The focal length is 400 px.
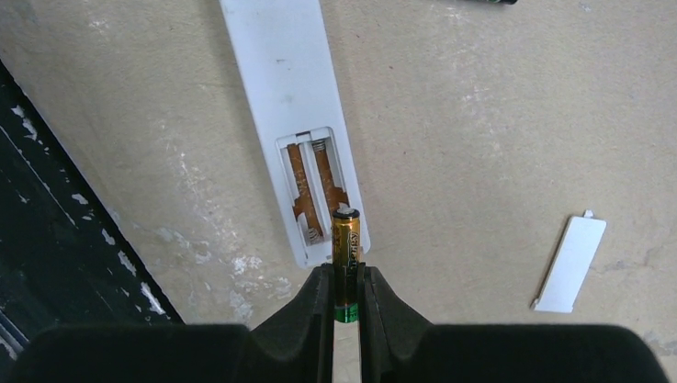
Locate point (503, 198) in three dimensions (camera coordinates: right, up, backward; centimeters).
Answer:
(8.7, -0.4, -20.6)

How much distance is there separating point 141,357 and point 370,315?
0.060 meters

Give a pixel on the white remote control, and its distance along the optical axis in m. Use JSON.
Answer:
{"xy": [273, 51], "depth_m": 0.148}

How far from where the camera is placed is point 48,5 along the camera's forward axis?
15.2 cm

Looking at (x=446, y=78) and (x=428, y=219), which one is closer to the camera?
(x=446, y=78)

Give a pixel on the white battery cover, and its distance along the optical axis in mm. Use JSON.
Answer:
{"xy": [570, 264], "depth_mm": 223}

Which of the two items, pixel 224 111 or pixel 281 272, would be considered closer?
pixel 224 111

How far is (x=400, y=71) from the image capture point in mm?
178

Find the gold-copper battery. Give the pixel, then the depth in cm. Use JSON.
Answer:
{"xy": [346, 241], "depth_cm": 13.5}

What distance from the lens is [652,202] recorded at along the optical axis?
22.2 centimetres

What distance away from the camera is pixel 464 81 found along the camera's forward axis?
18.3 centimetres

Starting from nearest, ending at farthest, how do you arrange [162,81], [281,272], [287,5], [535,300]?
[287,5] < [162,81] < [281,272] < [535,300]

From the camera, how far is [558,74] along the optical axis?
18.9 cm

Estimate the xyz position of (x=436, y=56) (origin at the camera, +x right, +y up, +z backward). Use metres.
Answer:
(0.044, 0.061, -0.178)

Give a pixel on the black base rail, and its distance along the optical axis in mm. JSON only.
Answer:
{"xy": [39, 204], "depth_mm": 172}

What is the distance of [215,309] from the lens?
204 mm

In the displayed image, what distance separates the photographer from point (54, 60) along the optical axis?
0.158 m

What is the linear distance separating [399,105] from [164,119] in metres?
0.102

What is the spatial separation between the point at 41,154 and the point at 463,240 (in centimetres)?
19.8

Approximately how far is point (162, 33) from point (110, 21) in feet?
0.062

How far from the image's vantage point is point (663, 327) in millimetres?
256
